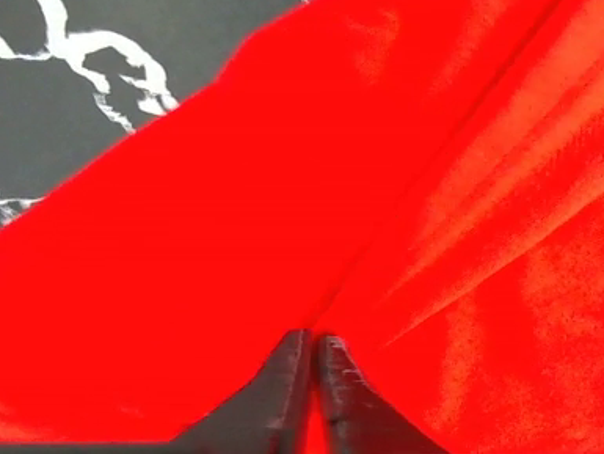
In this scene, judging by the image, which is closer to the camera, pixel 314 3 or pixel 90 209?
pixel 314 3

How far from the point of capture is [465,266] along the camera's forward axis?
0.478ft

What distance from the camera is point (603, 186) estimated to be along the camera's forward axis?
0.451 ft

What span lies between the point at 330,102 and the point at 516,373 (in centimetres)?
8.4

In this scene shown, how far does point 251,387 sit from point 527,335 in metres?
0.08

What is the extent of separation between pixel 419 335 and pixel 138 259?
7.7 centimetres

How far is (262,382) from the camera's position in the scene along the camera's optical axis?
0.11 meters

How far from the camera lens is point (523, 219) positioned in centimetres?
14.1

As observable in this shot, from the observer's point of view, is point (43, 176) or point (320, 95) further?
point (43, 176)

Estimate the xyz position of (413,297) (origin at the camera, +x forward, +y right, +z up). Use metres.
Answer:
(0.150, 0.028, -0.018)

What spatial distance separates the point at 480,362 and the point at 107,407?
0.10 metres

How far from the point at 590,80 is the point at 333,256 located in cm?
7.1

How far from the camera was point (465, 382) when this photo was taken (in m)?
0.16

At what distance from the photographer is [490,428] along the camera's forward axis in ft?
0.53

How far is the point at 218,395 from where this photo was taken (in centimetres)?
16.9

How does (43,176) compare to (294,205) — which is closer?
(294,205)

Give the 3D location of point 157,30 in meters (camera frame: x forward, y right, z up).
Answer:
(0.158, -0.036, 0.049)

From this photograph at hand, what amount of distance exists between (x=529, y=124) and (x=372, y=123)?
0.04 metres

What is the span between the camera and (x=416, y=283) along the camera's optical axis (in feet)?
0.49

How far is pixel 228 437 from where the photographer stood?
0.08 m

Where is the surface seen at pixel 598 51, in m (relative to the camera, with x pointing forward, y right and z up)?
(0.131, 0.064, 0.038)
